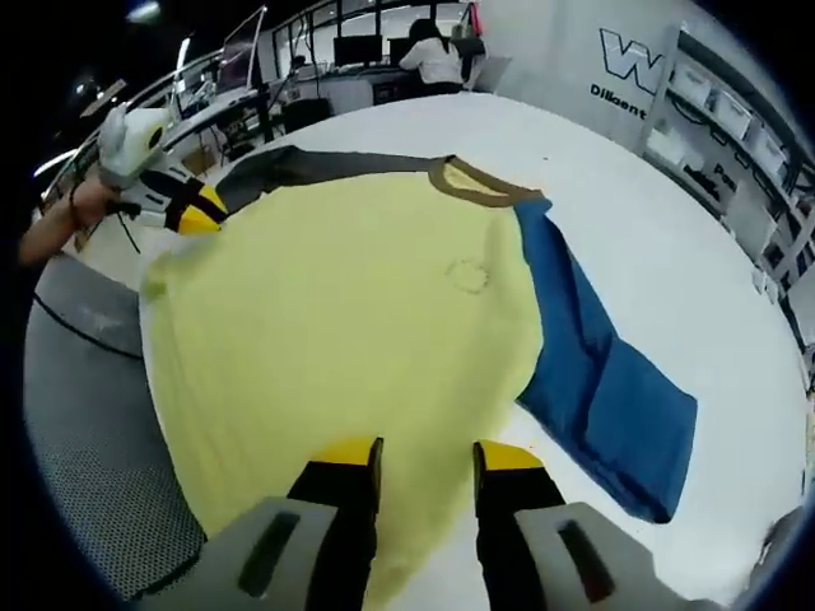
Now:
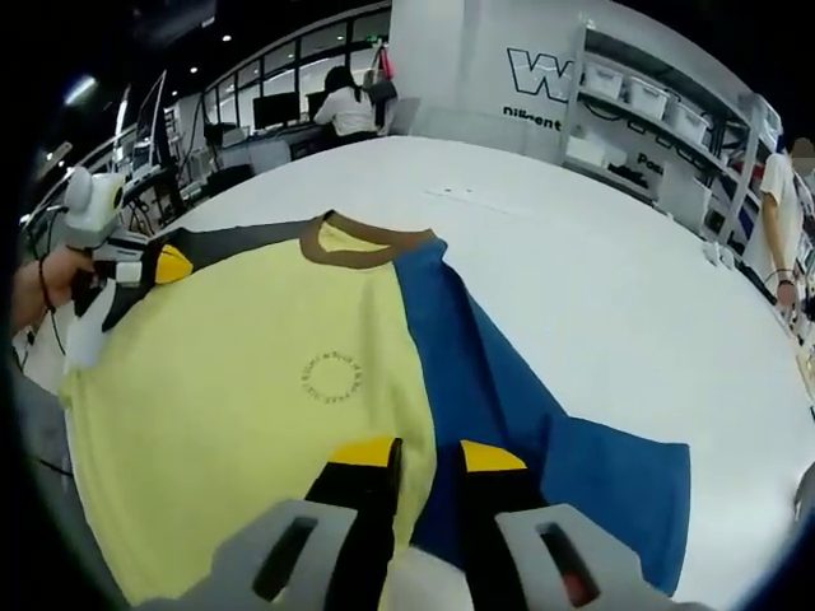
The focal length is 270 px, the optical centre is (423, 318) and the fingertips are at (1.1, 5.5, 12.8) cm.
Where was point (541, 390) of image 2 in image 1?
[607, 320]
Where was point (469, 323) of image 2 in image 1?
[565, 265]
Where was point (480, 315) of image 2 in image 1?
[574, 260]
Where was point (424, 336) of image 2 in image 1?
[536, 265]
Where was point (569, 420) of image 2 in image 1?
[621, 344]
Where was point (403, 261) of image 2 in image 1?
[521, 208]
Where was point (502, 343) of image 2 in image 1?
[586, 283]
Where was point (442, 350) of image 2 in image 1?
[546, 277]
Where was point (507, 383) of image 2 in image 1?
[587, 311]
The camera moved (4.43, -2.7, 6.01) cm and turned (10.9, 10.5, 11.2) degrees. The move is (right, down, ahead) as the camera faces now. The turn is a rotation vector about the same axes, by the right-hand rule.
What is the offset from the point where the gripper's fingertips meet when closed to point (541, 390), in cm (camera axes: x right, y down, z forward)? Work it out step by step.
In image 1: (607, 320)
Lens distortion: too large to triangulate
Estimated depth ≈ 13.4 cm
Right of the camera ≈ 6.5 cm
Down from the camera ≈ 3.9 cm
From the fingertips = (right, down, depth) - fingertips = (6.5, 3.9, 13.4) - (1.1, 5.5, 12.8) = (5.4, -1.6, 0.6) cm
Between the fingers? no
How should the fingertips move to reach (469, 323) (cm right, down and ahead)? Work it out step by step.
In image 1: (565, 265)
Lens distortion: too large to triangulate
Estimated depth ≈ 16.5 cm
Right of the camera = (x - centre x) * depth / focal length = (469 - 423) * 16.5 / 270 = 2.8 cm
Down from the camera = (y - centre y) * depth / focal length = (323 - 318) * 16.5 / 270 = 0.3 cm
From the fingertips = (right, down, depth) - fingertips = (2.8, 0.3, 16.5) - (1.1, 5.5, 12.8) = (1.7, -5.2, 3.7) cm
Between the fingers? no
